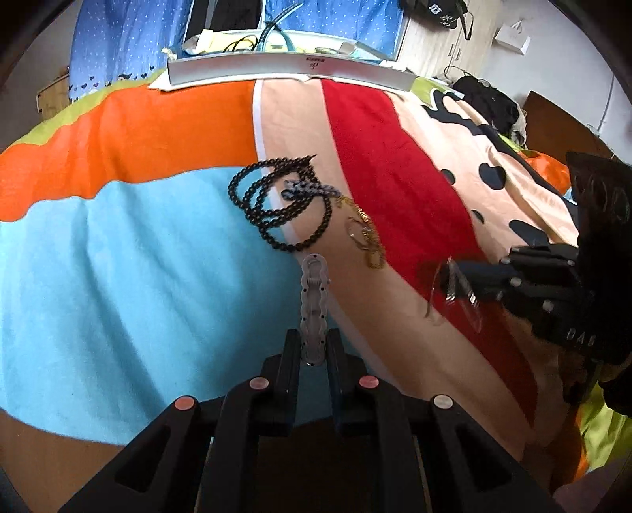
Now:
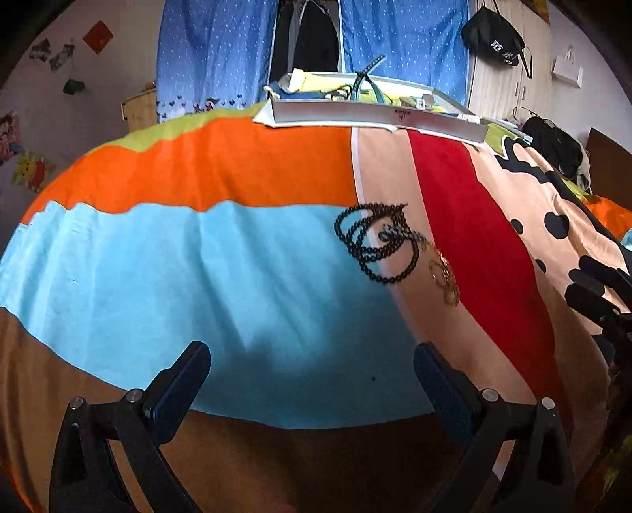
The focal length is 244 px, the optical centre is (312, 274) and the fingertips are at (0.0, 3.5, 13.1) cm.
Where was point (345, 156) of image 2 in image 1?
[245, 112]
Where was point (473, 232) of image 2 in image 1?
[398, 183]
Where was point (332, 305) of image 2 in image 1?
[231, 288]
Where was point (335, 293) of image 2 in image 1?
[234, 272]
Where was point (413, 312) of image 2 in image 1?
[328, 282]
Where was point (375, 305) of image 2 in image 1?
[281, 280]
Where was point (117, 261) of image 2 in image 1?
[11, 277]
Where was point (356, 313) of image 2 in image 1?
[259, 294]
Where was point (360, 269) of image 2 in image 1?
[261, 237]
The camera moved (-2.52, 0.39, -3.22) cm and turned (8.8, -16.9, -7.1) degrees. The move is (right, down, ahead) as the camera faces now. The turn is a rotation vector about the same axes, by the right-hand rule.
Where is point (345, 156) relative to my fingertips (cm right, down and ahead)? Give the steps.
Match in image 1: (245, 112)
Lens distortion: too large to triangulate
Estimated depth ≈ 27.7 cm
Right of the camera ≈ 4.1 cm
Down from the camera ≈ -14.8 cm
From the fingertips = (right, down, depth) − fingertips = (4.1, -14.8, 27.7) − (0.0, 3.5, 13.1) = (4.1, -18.3, 14.6) cm
Is that point where the fingertips would close? no
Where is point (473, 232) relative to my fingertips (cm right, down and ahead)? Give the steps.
Match in image 1: (398, 183)
Lens distortion: too large to triangulate
Estimated depth ≈ 23.5 cm
Right of the camera ≈ 18.7 cm
Down from the camera ≈ -5.0 cm
From the fingertips = (right, down, depth) − fingertips = (18.7, -5.0, 23.5) − (0.0, 3.5, 13.1) = (18.7, -8.5, 10.4) cm
Is that point where the fingertips would close? no
